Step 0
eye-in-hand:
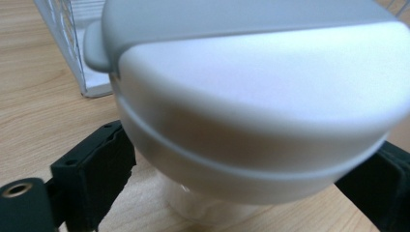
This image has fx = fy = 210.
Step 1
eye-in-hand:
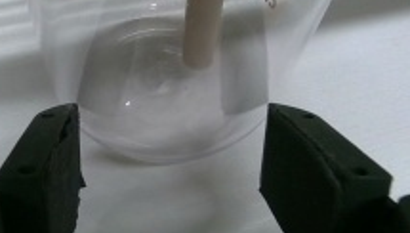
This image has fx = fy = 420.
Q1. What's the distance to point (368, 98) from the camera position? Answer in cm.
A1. 15.0

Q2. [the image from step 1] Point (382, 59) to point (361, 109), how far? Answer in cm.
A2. 2.4

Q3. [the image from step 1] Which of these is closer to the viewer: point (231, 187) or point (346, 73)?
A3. point (231, 187)

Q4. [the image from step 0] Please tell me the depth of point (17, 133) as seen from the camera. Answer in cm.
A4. 15.1

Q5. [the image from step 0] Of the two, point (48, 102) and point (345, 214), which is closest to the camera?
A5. point (345, 214)

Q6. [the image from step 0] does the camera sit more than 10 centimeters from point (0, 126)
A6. yes

